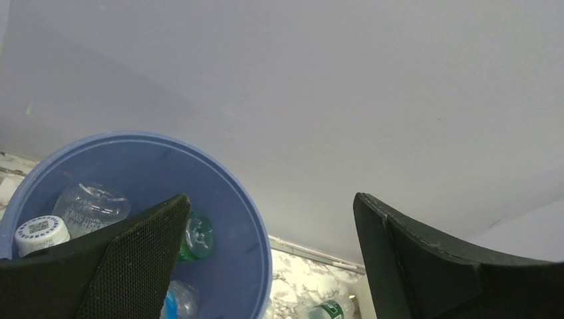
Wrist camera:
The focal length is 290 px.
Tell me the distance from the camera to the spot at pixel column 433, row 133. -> ~54.3 centimeters
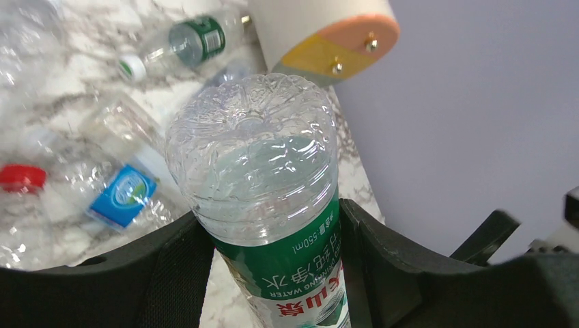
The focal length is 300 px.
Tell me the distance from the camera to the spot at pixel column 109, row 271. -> ~6.1 centimeters
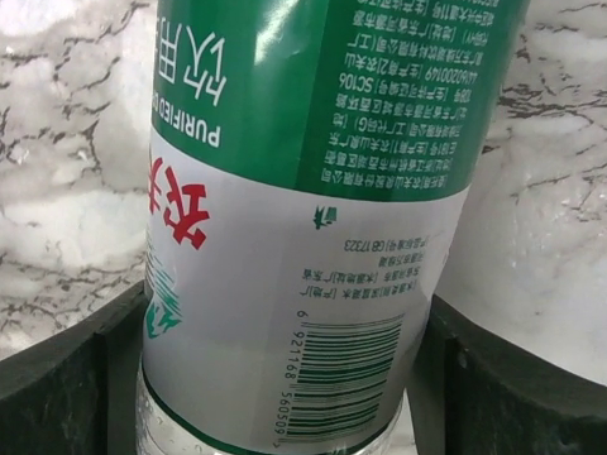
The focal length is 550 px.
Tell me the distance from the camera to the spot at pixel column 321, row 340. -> ~8.8 centimeters
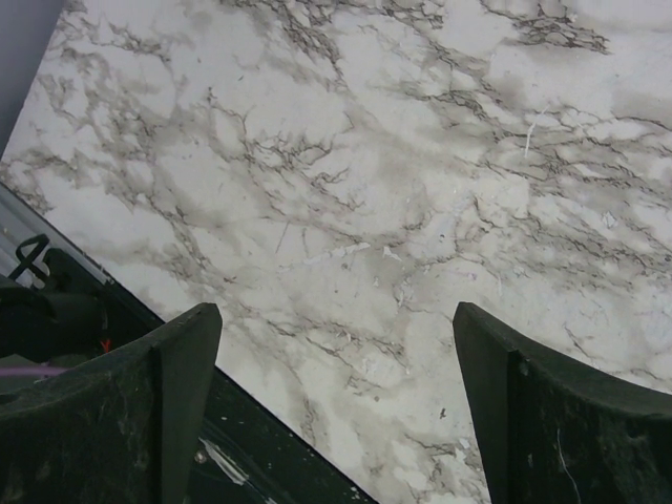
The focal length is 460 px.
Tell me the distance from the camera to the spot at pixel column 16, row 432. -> ~6.1 centimeters
